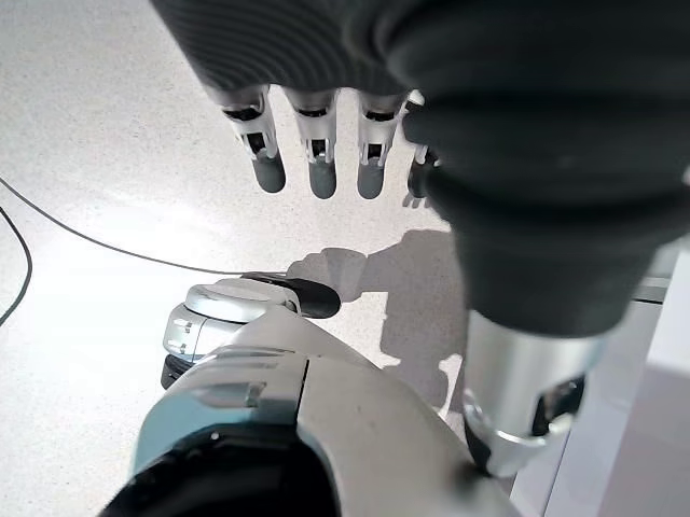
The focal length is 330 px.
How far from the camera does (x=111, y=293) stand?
59.0 cm

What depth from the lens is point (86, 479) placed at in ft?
1.991

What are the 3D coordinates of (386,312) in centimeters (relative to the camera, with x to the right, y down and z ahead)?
(10.1, 5.7, 69.6)

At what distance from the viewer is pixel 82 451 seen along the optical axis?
1.980 ft

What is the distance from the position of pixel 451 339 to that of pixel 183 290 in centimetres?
54.9

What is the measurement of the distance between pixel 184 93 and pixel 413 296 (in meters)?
0.572

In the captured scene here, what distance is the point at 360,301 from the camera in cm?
68.8

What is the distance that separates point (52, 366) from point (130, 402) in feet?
0.477

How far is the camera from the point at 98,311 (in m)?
0.588

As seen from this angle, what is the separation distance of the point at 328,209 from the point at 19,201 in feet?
1.717

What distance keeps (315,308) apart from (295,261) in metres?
0.102

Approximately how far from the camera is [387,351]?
0.703 metres

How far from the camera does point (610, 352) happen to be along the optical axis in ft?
1.746

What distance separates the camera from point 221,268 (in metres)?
0.625

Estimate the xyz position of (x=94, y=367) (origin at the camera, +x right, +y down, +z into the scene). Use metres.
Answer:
(-0.434, 0.145, 0.593)

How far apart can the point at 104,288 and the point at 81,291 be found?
1.43 inches

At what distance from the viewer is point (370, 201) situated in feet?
2.198

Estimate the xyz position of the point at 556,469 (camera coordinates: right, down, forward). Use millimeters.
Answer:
(365, 306, 556)
